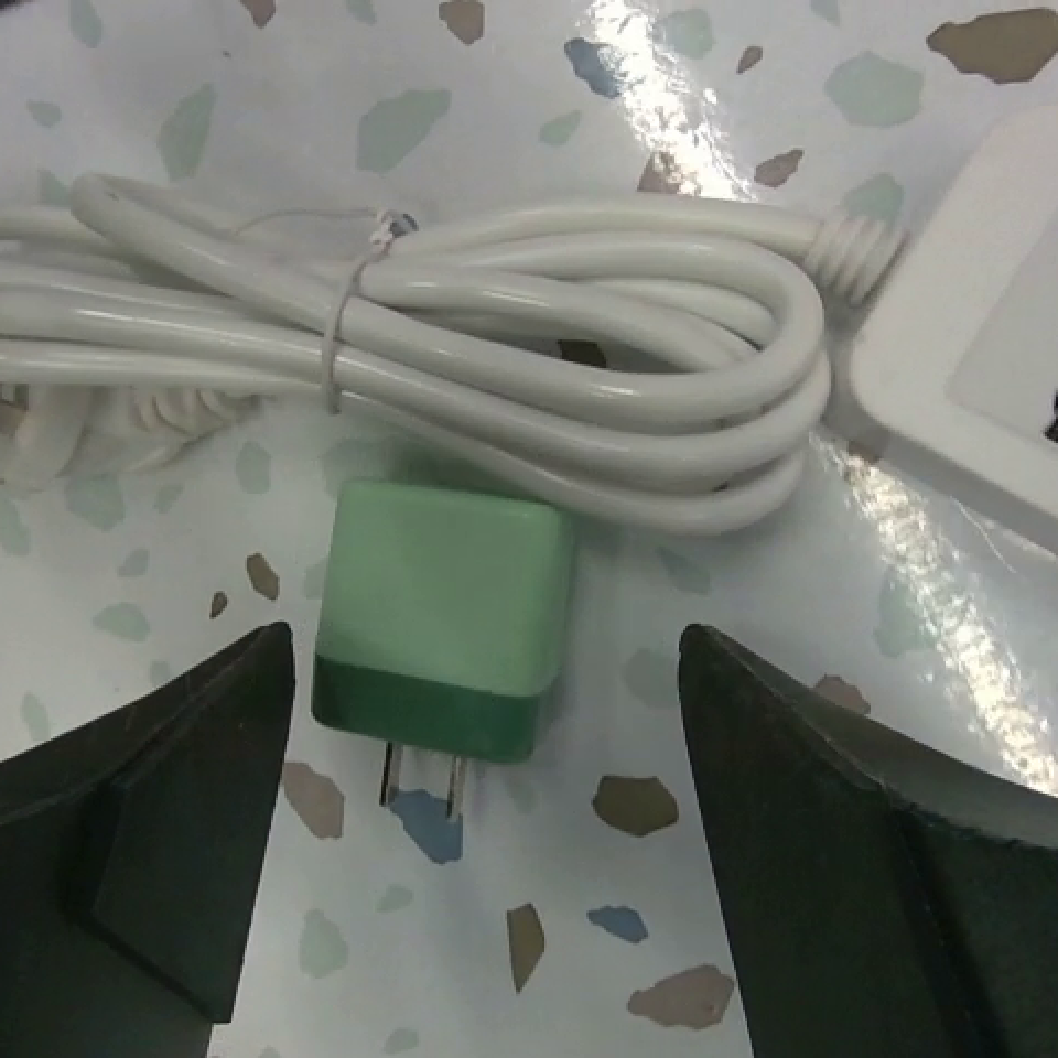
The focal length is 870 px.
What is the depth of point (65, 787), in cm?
8.0
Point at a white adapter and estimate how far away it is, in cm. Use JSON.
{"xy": [1015, 353], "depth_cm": 11.8}
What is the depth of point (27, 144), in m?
0.188
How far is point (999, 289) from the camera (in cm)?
11.8
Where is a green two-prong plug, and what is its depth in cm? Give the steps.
Position in the image: (441, 627)
Edges: (425, 748), (461, 493)
Size in the image = √((461 - 425)² + (748 - 493)²) = 258 px
Actual size ≈ 4.4 cm
Distance from the camera = focal length · actual size / size in the image = 870 · 4.4 / 258 = 14.8 cm
